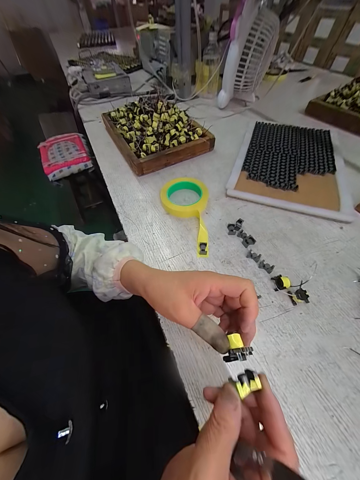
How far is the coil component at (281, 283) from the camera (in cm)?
27.6
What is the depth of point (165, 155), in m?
0.47
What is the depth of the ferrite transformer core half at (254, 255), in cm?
31.1
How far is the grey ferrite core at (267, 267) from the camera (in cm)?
29.9
